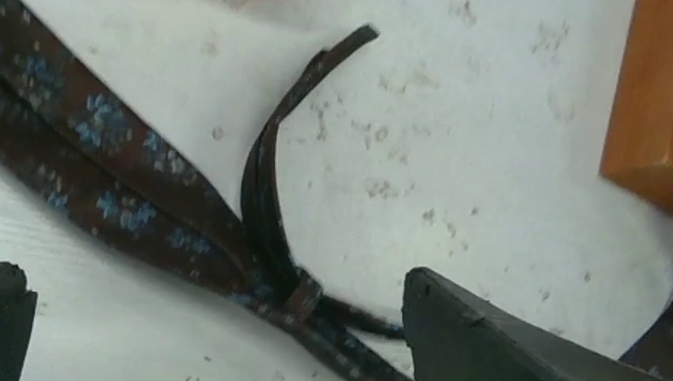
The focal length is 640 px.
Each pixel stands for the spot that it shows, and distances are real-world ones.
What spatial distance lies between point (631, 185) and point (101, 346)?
1.160 ft

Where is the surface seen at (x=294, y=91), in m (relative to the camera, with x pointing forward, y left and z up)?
(0.352, 0.024, 0.054)

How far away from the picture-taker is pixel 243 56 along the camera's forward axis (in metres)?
0.348

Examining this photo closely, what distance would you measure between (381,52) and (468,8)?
7.6 cm

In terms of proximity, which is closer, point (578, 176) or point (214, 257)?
point (214, 257)

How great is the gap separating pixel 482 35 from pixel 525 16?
4.1 centimetres

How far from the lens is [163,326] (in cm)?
30.6

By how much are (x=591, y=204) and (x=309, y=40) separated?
0.220m

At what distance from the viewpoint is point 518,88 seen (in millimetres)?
434

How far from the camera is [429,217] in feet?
1.272

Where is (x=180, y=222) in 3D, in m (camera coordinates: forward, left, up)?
(0.306, 0.078, -0.016)

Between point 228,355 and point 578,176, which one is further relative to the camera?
point 578,176

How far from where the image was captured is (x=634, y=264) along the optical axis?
0.457 meters

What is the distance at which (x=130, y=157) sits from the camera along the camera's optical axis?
30.1 cm

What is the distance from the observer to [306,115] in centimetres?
36.0

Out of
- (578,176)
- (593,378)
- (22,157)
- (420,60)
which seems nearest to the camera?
(593,378)

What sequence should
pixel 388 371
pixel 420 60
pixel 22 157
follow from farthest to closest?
pixel 420 60 > pixel 388 371 > pixel 22 157

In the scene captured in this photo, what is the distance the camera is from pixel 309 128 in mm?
360

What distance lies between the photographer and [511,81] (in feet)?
1.419

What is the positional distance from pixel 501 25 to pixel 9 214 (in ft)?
1.064

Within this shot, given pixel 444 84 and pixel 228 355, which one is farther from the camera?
pixel 444 84

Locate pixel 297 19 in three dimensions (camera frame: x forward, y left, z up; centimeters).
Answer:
(36.7, 2.3, 9.8)

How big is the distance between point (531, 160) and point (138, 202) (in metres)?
0.257
